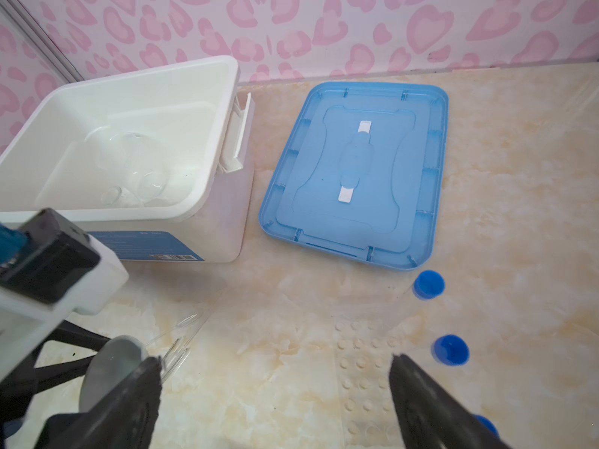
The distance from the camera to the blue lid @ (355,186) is 39cm.
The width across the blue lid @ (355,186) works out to 25cm.
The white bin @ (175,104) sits 39cm from the camera.
